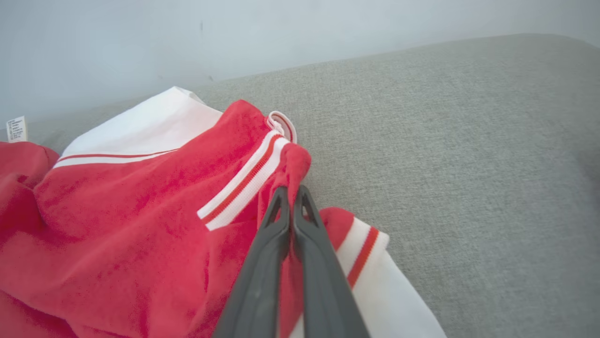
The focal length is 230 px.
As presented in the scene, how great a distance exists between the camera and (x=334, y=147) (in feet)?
0.607

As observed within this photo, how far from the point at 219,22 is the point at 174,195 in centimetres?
34.1

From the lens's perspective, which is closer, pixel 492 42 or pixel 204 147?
pixel 204 147

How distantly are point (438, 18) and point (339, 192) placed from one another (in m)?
0.410

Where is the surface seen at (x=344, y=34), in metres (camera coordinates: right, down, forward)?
(0.076, -0.260, 0.390)

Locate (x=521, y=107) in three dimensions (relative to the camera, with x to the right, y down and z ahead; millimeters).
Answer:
(180, -64, 180)

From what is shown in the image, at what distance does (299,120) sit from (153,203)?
134 mm

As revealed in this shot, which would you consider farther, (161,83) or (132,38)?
(161,83)

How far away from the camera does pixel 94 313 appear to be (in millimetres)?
123

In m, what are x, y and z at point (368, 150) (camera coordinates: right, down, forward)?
(0.053, -0.028, 0.177)

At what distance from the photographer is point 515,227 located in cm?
13.4

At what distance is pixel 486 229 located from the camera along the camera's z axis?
136mm

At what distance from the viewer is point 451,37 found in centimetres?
40.1

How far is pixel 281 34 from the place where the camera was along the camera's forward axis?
0.382 meters

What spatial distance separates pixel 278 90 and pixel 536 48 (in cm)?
27.6

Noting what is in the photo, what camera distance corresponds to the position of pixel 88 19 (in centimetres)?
33.5

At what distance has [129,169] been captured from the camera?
168 mm

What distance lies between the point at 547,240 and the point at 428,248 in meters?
0.070

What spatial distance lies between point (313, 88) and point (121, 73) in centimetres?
40.6

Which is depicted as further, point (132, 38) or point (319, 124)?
point (132, 38)

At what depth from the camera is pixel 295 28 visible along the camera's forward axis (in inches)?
14.81

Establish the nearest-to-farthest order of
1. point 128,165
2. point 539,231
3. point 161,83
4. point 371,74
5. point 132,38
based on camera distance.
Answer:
1. point 539,231
2. point 128,165
3. point 371,74
4. point 132,38
5. point 161,83

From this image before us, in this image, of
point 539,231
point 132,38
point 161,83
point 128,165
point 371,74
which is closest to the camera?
point 539,231
